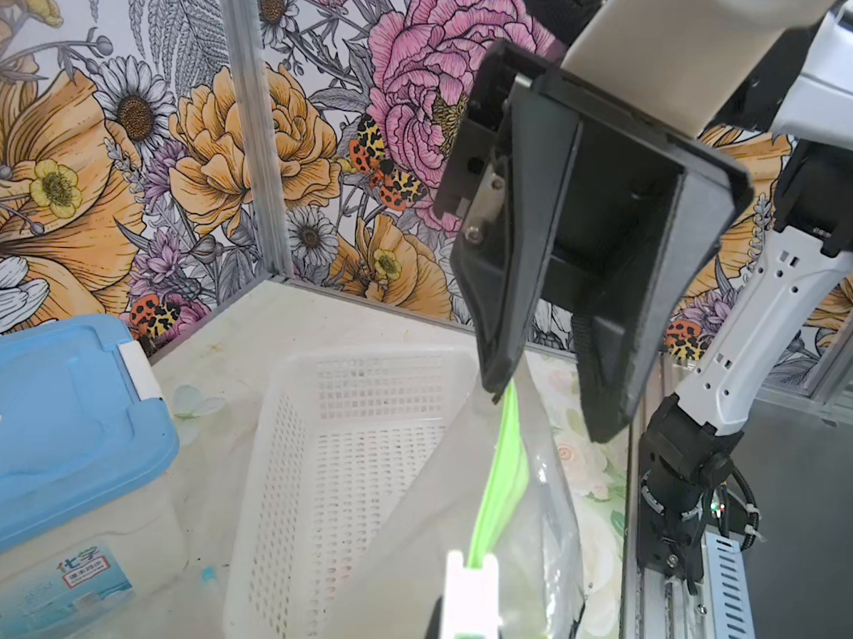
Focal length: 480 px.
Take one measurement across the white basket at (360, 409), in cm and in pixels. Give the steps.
Actual size: about 35.3 cm
Edge pixels: (225, 632), (392, 346)
Apparent size = sqrt((392 - 225)^2 + (632 - 346)^2) = 331 px
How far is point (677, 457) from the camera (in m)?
0.522
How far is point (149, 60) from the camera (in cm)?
65.7
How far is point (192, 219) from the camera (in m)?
0.787
